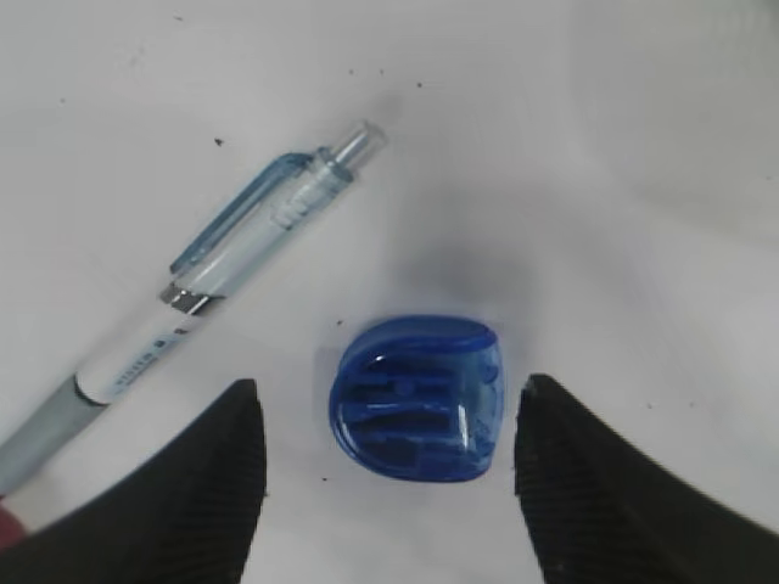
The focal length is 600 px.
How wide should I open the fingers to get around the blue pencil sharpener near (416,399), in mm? Approximately 41 mm.
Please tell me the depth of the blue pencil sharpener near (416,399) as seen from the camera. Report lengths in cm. 13.8 cm or so.
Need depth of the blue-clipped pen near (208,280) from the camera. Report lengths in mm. Maybe 142 mm.
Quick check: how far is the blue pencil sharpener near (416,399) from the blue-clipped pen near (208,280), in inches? Around 2.2 in, point to point.
